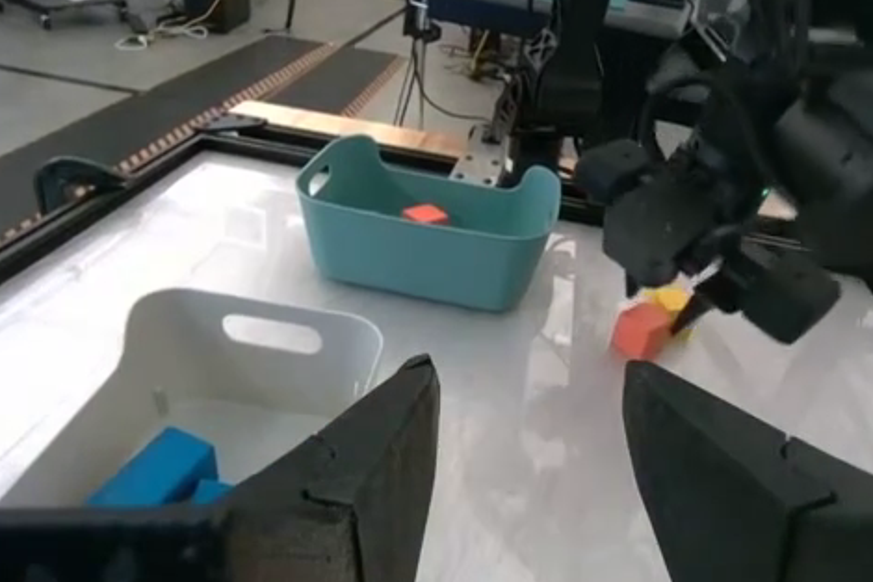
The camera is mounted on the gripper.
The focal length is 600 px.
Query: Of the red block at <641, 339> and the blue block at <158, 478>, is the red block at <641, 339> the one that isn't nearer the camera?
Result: Yes.
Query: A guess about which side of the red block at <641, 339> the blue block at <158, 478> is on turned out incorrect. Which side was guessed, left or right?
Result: Right.
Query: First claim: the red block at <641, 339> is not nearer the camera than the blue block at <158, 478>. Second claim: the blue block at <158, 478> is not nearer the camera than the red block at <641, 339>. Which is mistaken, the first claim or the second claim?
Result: The second claim.
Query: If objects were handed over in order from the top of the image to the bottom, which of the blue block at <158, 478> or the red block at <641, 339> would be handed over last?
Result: The blue block.
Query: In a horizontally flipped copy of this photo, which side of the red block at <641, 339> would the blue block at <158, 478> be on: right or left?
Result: Right.
